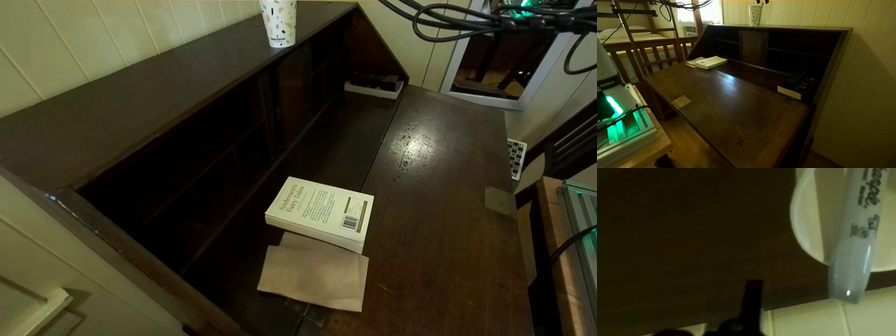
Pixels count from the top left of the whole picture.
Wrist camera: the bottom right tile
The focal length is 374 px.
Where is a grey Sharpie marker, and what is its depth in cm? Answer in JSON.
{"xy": [862, 195], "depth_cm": 16.8}
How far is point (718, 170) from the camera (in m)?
0.263
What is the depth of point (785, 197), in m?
0.290
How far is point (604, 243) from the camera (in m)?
0.311
